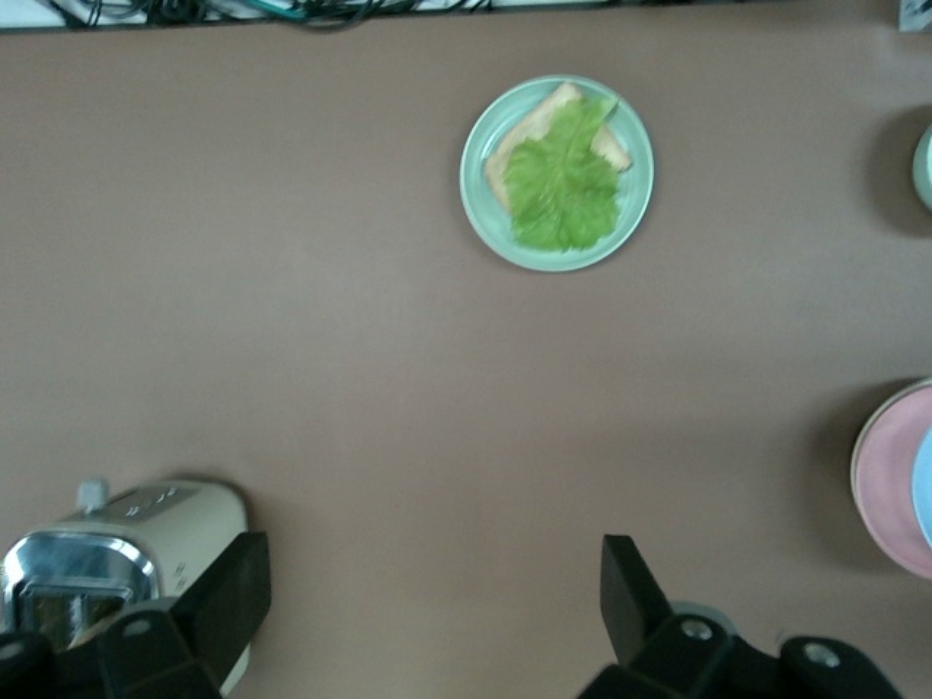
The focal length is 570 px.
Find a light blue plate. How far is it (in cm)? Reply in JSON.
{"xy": [490, 219], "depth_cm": 61.2}
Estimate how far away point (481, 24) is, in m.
0.62
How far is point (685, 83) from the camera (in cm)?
60.1
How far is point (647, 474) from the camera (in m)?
0.63
